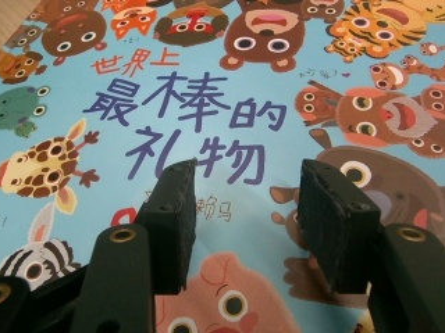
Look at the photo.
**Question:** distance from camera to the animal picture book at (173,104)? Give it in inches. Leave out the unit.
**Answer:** 5.8

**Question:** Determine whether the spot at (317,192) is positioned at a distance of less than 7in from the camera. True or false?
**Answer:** true

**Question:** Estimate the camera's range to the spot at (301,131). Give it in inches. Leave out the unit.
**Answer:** 5.1

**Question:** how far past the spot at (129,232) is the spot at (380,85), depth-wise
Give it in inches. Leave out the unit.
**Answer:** 2.7

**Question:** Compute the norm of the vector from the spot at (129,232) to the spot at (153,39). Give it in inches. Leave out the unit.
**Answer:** 5.6

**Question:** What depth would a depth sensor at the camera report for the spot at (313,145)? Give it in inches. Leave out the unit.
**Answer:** 4.9

